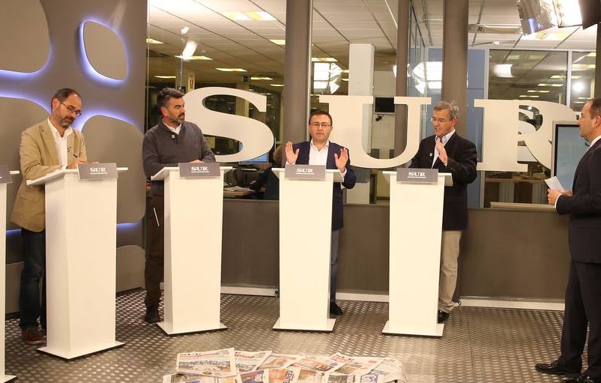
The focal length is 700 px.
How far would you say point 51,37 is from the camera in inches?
225

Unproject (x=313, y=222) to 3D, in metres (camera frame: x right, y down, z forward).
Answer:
(0.10, 0.22, 4.89)

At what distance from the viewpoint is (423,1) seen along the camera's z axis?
6488 mm

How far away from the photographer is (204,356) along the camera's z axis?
11.1 feet

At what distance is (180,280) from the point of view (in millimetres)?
4918

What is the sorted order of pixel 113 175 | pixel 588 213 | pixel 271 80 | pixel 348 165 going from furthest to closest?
1. pixel 271 80
2. pixel 348 165
3. pixel 113 175
4. pixel 588 213

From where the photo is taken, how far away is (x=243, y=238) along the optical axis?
6550mm

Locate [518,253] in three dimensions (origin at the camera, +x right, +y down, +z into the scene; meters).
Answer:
(1.94, 0.55, 6.02)

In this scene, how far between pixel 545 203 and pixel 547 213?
0.49 feet

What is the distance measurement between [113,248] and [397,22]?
11.4ft

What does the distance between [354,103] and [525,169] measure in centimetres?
165

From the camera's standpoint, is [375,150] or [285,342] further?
[375,150]

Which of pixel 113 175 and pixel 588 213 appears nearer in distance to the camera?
pixel 588 213

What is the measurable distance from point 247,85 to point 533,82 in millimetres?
2638

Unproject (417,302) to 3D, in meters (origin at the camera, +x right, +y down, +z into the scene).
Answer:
(0.84, 0.80, 4.93)

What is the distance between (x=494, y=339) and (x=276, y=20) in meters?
4.68

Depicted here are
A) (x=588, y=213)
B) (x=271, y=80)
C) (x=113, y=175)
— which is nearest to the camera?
(x=588, y=213)

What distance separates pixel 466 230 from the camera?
20.0 ft

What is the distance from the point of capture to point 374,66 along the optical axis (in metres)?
6.48

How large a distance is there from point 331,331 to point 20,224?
2.24m

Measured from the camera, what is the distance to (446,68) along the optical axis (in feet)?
20.2

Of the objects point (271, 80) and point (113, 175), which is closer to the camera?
point (113, 175)

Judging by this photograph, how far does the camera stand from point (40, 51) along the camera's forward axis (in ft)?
18.4
